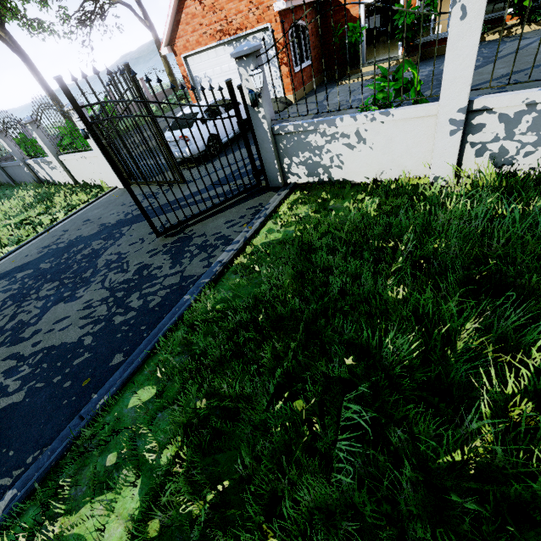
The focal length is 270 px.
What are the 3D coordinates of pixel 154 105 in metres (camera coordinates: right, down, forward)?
(-9.94, -14.18, 23.31)

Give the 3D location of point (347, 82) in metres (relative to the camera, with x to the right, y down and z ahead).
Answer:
(3.52, -8.62, 12.44)

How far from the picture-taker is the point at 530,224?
3198mm

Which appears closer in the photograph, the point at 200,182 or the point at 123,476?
the point at 123,476

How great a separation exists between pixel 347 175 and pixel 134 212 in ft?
18.5

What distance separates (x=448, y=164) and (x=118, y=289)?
19.7ft

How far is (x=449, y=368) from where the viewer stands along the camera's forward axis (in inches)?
95.4

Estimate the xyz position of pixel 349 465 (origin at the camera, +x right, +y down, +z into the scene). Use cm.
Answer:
(57, 139, 195)

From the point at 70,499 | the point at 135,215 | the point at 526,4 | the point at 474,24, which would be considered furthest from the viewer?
the point at 526,4

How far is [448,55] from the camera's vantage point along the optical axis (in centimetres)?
357

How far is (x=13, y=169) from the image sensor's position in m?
13.2

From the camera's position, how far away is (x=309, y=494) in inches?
81.9

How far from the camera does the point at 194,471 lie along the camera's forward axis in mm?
2294

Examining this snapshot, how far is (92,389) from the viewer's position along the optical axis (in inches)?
134

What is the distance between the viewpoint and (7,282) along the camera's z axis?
6.23m

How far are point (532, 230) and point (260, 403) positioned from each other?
3.68 metres

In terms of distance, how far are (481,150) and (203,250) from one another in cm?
482

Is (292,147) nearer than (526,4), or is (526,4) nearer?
(292,147)

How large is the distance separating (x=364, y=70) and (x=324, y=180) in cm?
1059

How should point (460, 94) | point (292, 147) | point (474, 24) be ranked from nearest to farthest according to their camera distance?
point (474, 24), point (460, 94), point (292, 147)

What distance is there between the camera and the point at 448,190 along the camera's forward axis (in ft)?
13.7

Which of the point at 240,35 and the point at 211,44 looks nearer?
the point at 240,35

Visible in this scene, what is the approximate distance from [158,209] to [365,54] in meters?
12.9
